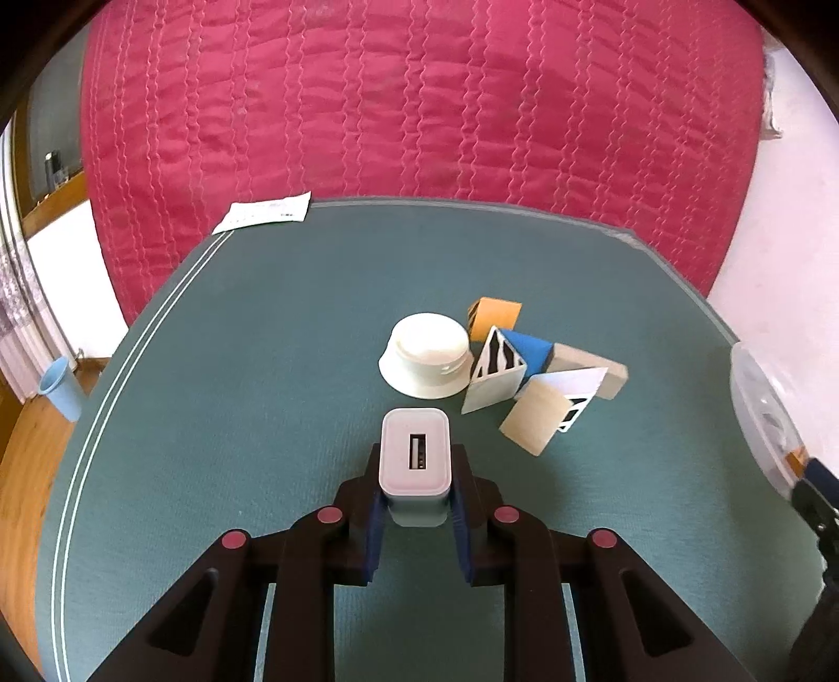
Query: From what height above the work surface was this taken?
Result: approx. 15.9 cm
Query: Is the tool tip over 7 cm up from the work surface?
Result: no
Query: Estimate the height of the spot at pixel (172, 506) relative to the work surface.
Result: approx. 0.0 cm
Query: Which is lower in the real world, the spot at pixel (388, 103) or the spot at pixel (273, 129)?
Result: the spot at pixel (273, 129)
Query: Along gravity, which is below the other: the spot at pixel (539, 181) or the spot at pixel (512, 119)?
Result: the spot at pixel (539, 181)
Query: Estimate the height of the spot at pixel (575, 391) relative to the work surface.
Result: approx. 3.1 cm
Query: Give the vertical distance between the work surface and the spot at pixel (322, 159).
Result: approx. 6.9 cm
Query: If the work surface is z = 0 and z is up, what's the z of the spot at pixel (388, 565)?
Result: approx. 0.0 cm
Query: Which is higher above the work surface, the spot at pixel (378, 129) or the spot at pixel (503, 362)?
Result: the spot at pixel (378, 129)
